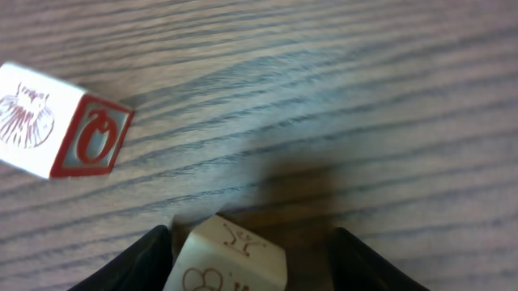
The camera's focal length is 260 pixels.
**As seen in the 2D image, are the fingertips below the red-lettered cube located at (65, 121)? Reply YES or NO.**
YES.

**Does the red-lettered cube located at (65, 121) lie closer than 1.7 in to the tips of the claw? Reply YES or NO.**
NO.

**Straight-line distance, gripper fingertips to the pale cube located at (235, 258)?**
Around 0.9 in.

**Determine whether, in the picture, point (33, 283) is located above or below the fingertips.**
Below.

